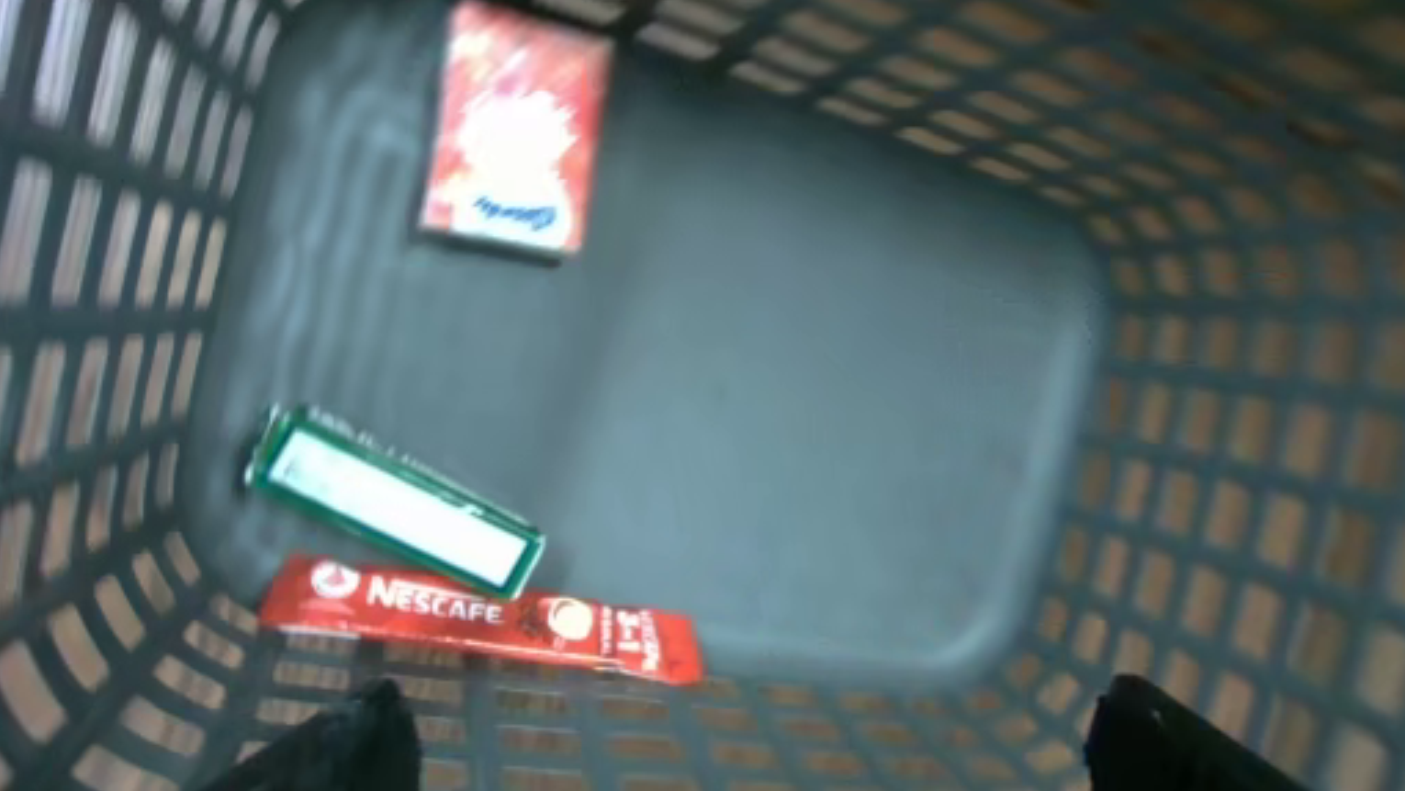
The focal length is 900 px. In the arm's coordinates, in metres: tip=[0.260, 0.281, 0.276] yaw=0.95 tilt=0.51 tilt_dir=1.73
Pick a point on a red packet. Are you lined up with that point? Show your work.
Red packet: at (387, 604)
Going straight down, the gripper lands at: (499, 432)
Gap right in the image: about -0.041 m
Gap up in the image: about -0.056 m
Image right, in the arm's axes = (cos(yaw), sin(yaw)) = (cos(0.95), sin(0.95)) = (0.582, 0.813)
Image up, in the arm's axes = (-sin(yaw), cos(yaw)) = (-0.813, 0.582)
Move = gap right * image right + gap up * image up = -0.041 * (0.582, 0.813) + (-0.056) * (-0.813, 0.582) = (0.022, -0.066) m
Goal = tip + move = (0.260, 0.281) + (0.022, -0.066) = (0.282, 0.215) m
Distance to move = sqrt(0.022^2 + (-0.066)^2) = 0.070 m
Lined up (within 0.02 m)? 0.070 >= 0.02, so no
